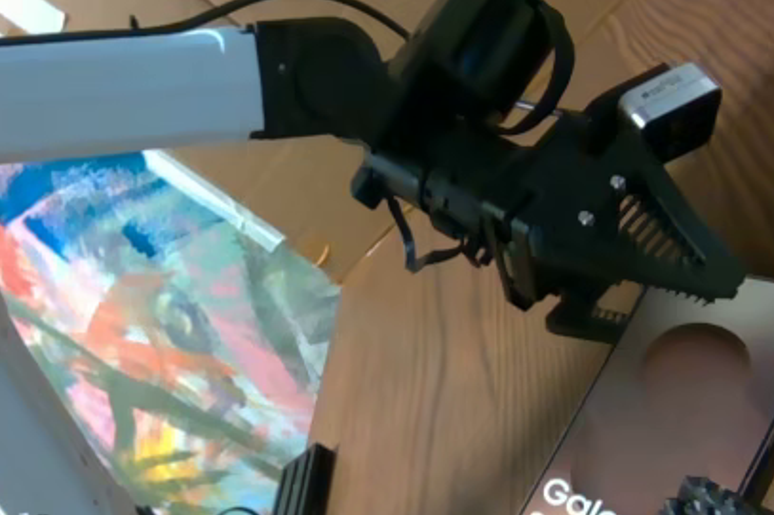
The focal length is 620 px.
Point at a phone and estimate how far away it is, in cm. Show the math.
Pixel: (695, 390)
Edges: (595, 381), (759, 474)
Size in pixels = √((759 - 595)² + (474 - 381)²) = 189 px
Physical size ≈ 8.3 cm
Distance from the camera = focal length × physical size / size in pixels = 620 × 8.3 / 189 = 27.2 cm
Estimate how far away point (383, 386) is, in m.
0.593
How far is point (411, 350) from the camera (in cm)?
59.1
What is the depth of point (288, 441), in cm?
118.3
